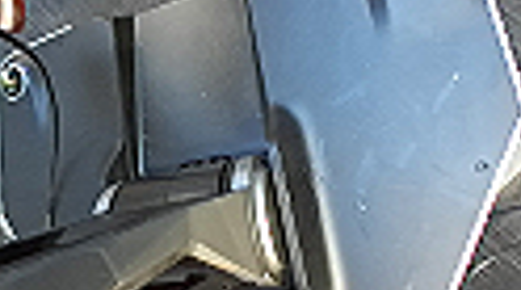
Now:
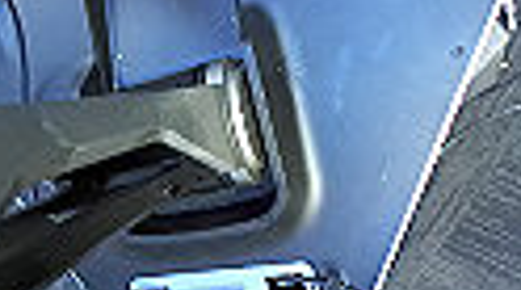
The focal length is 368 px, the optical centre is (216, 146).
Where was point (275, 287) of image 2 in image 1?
out of view
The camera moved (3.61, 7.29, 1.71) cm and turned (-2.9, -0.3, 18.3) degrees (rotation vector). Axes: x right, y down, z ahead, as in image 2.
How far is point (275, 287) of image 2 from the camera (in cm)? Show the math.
Match in image 1: out of view, so can't triangulate
Depth by eye ≈ 38.8 cm
